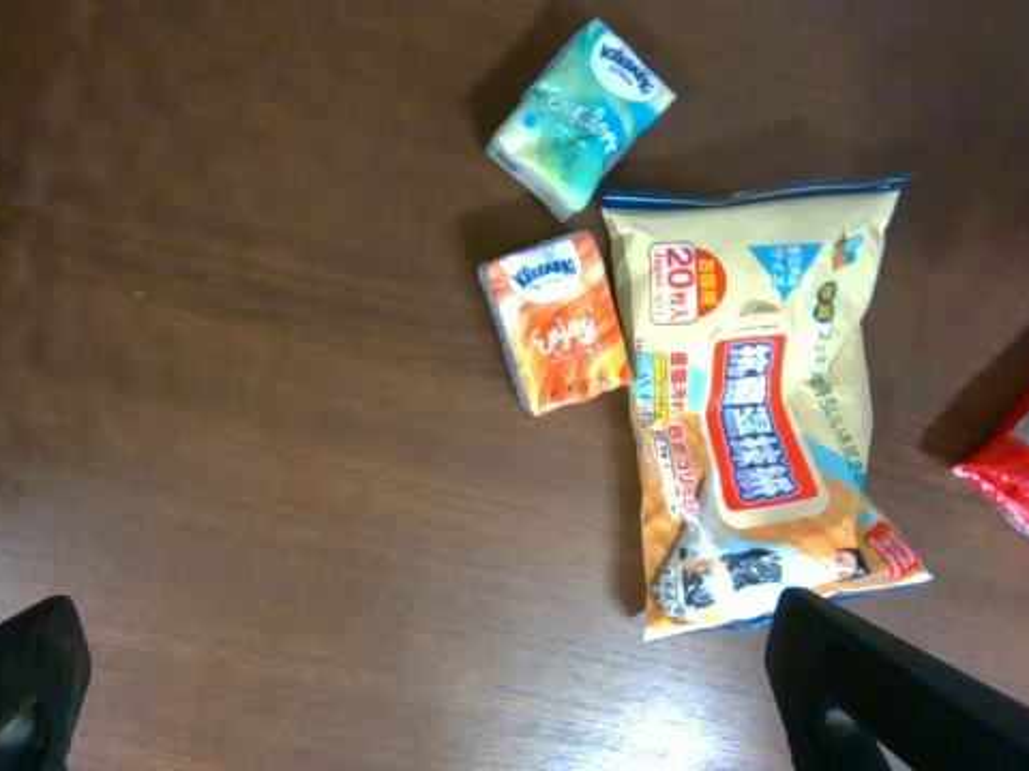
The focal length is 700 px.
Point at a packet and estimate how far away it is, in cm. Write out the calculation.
Pixel: (594, 99)
Edges: (525, 184), (636, 53)
Apparent span = √((636 - 525)² + (184 - 53)²) = 172 px
Physical span ≈ 7.5 cm
Distance = focal length · physical span / apparent span = 700 · 7.5 / 172 = 30.5 cm
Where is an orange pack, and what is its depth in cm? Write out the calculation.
Pixel: (547, 290)
Edges: (533, 246), (583, 399)
Apparent span = √((583 - 533)² + (399 - 246)²) = 161 px
Physical span ≈ 7.4 cm
Distance = focal length · physical span / apparent span = 700 · 7.4 / 161 = 32.2 cm
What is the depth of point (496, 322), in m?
0.32
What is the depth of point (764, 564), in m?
0.32
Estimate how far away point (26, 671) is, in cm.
8.2
